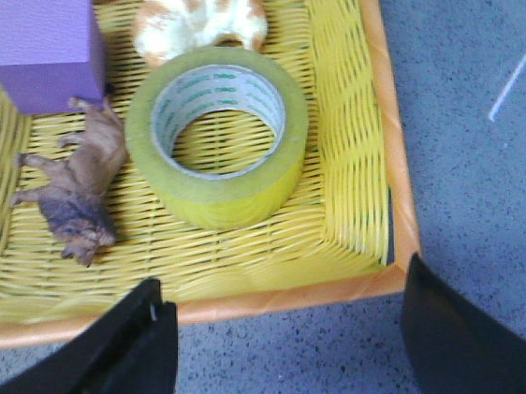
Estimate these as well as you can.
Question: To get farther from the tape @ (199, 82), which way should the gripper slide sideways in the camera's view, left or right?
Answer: right

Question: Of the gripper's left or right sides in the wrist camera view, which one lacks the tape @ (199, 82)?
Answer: right

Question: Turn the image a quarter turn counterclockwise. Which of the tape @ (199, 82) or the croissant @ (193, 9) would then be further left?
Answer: the croissant

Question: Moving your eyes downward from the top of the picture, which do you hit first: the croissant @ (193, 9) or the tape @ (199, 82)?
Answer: the croissant

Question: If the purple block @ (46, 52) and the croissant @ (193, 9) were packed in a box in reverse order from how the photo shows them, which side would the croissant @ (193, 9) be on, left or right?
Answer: left

